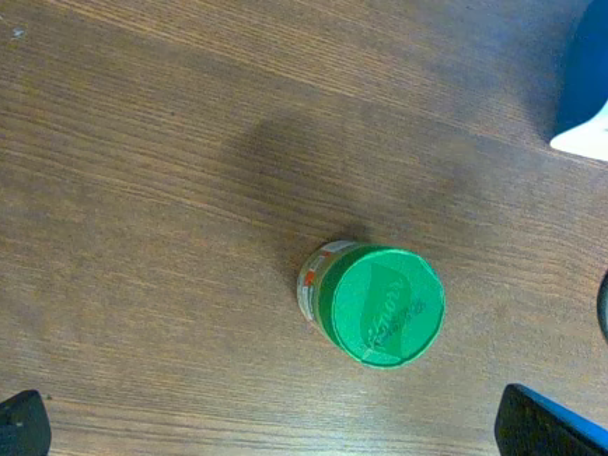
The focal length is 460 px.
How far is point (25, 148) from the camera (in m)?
0.284
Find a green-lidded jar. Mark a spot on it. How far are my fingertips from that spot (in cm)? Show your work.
Where the fingertips would meet: at (271, 413), depth ≈ 9.5 cm
Green-lidded jar: at (383, 304), depth ≈ 24.4 cm
Forward = object depth - fingertip depth = 24.4 - 9.5 = 14.9 cm
Right of the fingertips ≈ 5.8 cm
Down from the fingertips ≈ -0.6 cm
Straight-line distance = √(forward² + right² + down²) = √(14.9² + 5.8² + (-0.6)²) = 16.0 cm
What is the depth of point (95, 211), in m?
0.294
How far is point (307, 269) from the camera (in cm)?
30.0
